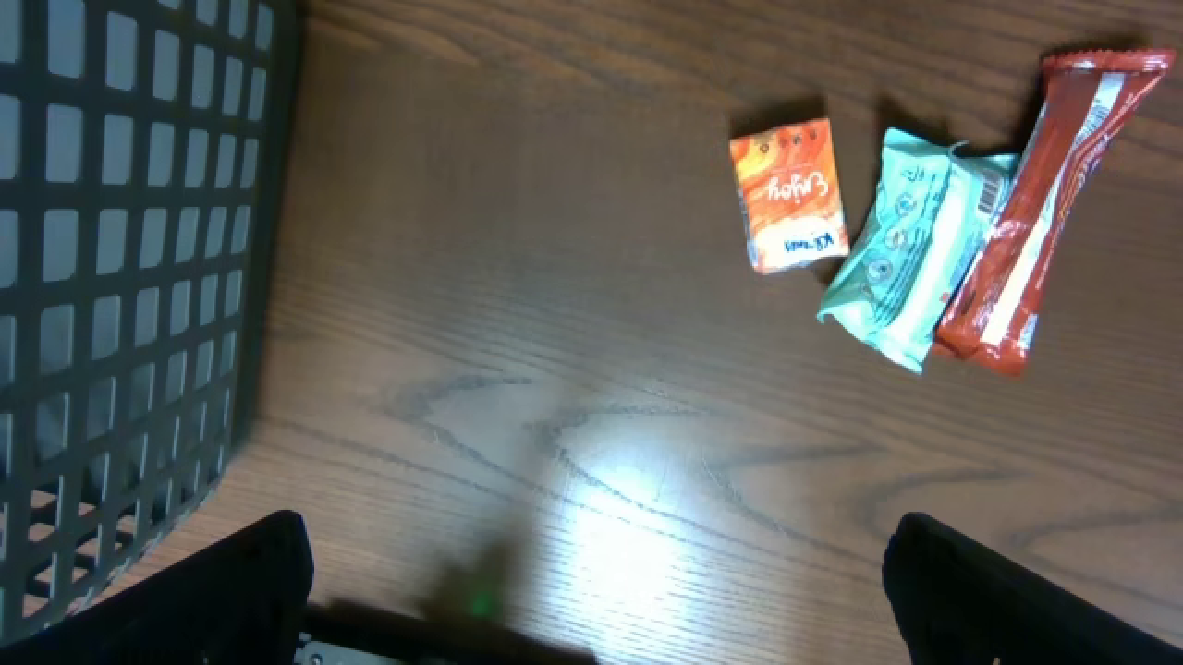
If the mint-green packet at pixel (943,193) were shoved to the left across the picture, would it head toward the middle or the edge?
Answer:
the middle
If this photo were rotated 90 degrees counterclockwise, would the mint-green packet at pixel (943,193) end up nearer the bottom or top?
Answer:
top
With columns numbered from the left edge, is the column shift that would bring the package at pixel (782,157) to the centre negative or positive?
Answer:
negative
